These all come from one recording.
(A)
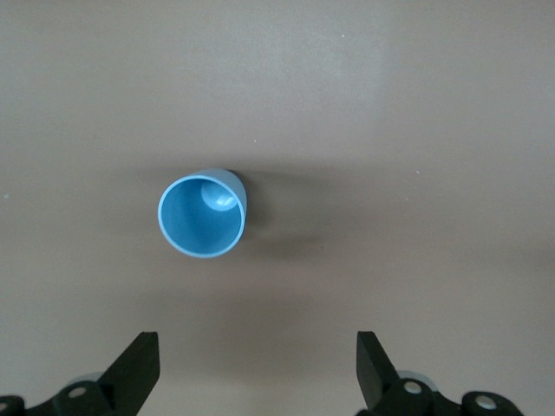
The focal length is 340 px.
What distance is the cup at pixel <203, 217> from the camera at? About 0.387 metres
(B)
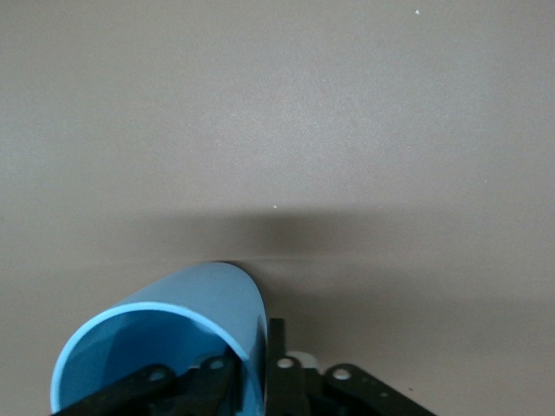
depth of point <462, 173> About 0.211 metres
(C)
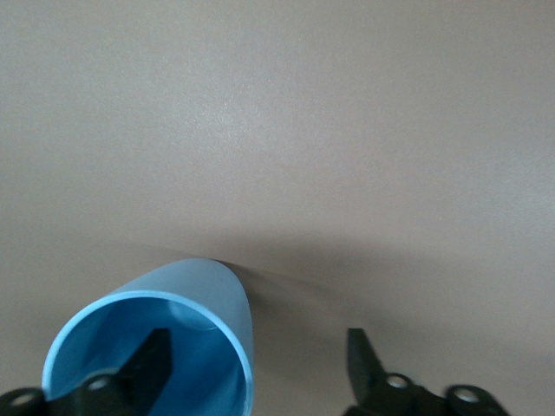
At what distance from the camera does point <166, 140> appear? About 0.222 metres
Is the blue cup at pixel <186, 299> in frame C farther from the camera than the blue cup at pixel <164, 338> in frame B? No
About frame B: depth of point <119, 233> About 0.225 metres
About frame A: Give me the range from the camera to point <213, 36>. About 0.357 metres
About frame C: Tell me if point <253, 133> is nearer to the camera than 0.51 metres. Yes
